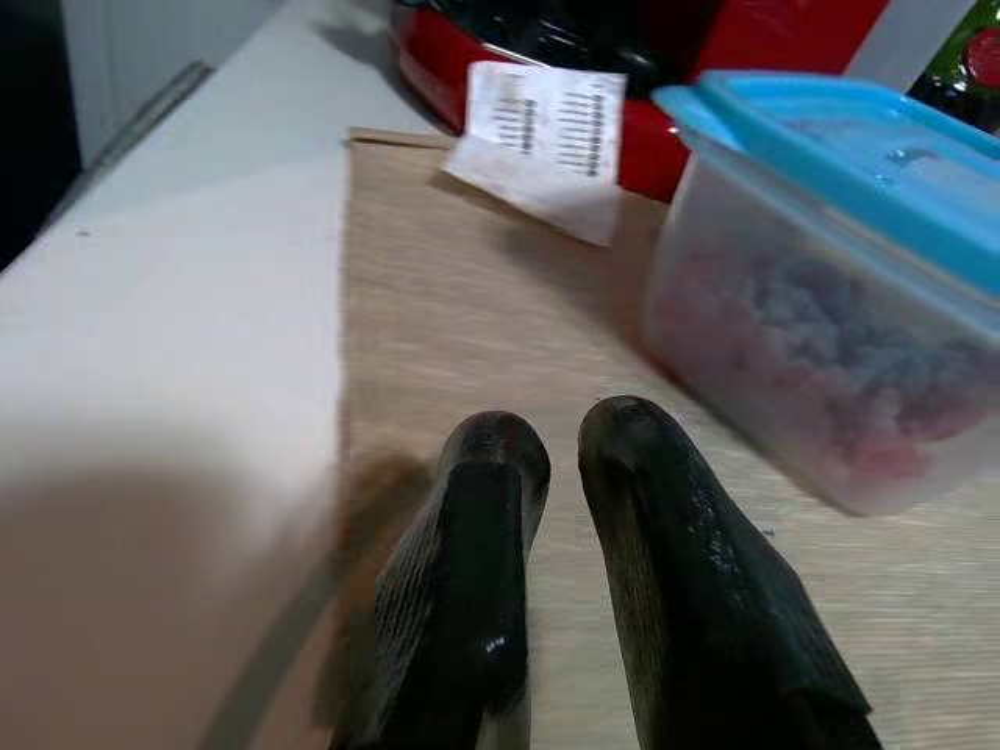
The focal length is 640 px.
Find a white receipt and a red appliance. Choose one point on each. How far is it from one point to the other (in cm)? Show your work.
White receipt: at (557, 116), depth ≈ 29.4 cm
Red appliance: at (752, 35), depth ≈ 29.8 cm
Gap across the image ≈ 10.1 cm
Depth gap = 29.8 − 29.4 = 0.4 cm
Distance = √(gap across the image² + depth gap²) = √(10.1² + 0.4²) = 10.1 cm
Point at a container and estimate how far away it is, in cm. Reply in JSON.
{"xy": [824, 285], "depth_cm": 18.2}
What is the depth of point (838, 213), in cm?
16.3
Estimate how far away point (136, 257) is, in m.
0.18
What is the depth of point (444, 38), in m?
0.32
